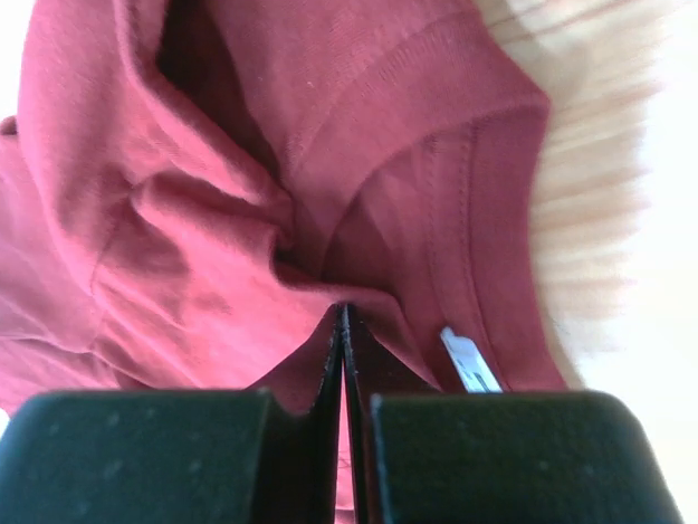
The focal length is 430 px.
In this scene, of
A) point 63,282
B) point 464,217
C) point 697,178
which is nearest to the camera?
point 697,178

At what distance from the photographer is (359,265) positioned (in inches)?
5.00

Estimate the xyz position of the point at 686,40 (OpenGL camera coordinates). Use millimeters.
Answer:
(59, 39, -75)

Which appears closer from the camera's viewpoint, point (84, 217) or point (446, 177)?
point (446, 177)

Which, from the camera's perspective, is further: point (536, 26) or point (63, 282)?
point (63, 282)

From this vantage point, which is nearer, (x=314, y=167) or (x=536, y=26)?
(x=536, y=26)

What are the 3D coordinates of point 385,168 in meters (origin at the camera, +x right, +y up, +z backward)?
(0.009, 0.024, -0.110)

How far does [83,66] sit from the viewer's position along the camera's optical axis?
12.3cm

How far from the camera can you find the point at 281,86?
0.369 feet

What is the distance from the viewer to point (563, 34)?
83 millimetres

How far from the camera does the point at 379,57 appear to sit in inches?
3.84

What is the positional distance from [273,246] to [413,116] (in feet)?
0.182

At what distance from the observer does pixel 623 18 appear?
0.254 ft

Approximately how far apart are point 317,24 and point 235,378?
14.2 centimetres

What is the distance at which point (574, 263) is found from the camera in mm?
104

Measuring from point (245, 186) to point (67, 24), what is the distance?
66 millimetres

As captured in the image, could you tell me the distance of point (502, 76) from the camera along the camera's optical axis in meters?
0.089

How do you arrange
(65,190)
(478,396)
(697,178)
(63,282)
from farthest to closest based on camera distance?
1. (63,282)
2. (65,190)
3. (697,178)
4. (478,396)

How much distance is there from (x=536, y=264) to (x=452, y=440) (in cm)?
8.7

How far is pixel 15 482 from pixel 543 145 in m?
0.101

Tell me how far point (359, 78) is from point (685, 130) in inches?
2.65

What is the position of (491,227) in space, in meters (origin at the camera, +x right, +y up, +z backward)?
(0.035, 0.009, -0.106)

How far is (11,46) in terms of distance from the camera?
0.530 feet
